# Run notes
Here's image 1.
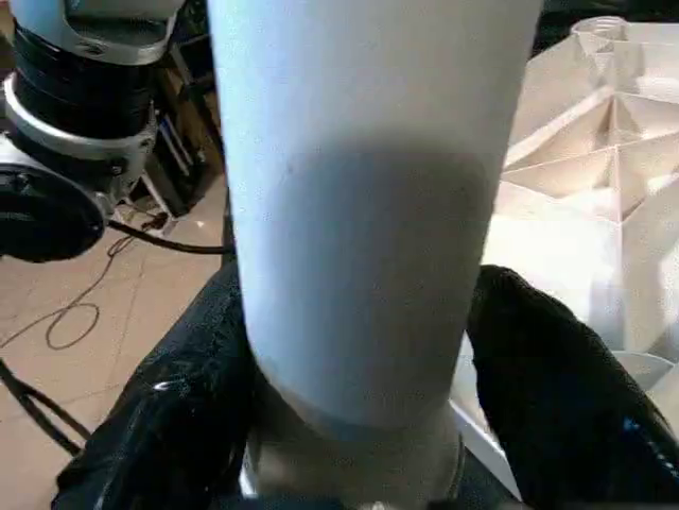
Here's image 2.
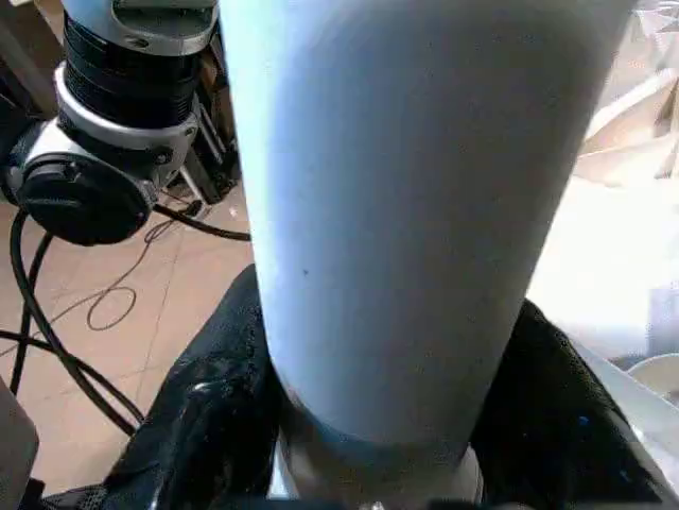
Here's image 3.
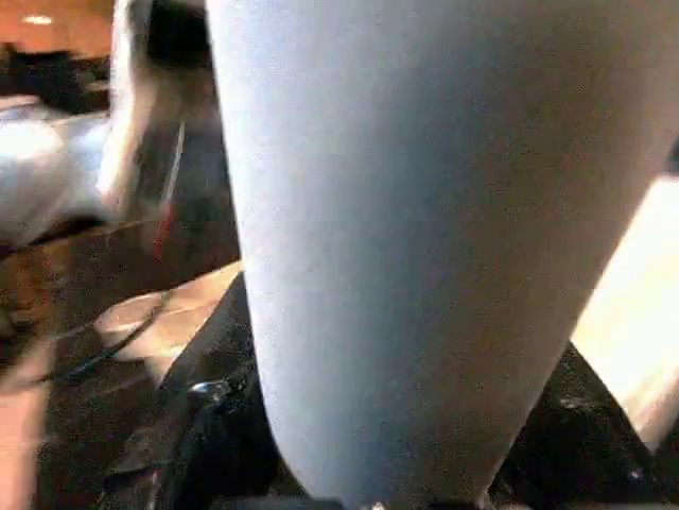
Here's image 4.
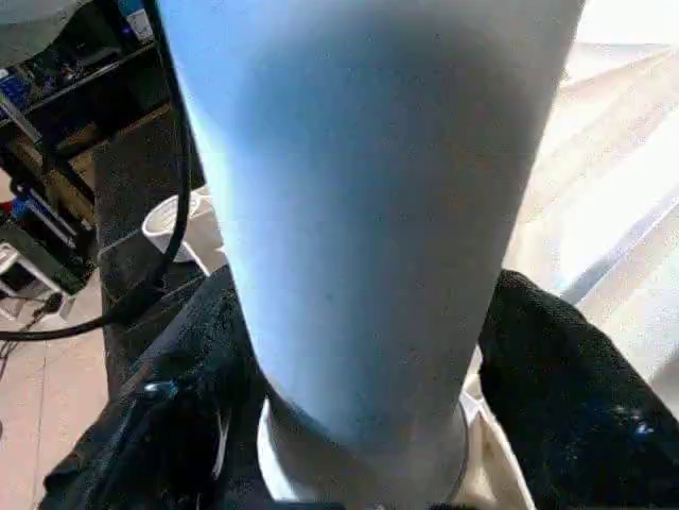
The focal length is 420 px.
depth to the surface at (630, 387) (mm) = 61
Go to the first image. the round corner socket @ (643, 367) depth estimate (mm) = 219
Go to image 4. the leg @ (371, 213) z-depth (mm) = 47
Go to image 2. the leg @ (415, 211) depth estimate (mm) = 47
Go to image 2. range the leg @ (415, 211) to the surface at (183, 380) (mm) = 43
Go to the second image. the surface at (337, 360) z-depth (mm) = 61
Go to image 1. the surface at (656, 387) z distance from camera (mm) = 211
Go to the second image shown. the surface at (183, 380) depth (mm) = 63
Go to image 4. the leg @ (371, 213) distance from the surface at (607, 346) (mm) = 51
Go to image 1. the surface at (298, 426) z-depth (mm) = 72
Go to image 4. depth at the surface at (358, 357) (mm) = 62
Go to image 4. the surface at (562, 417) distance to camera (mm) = 67
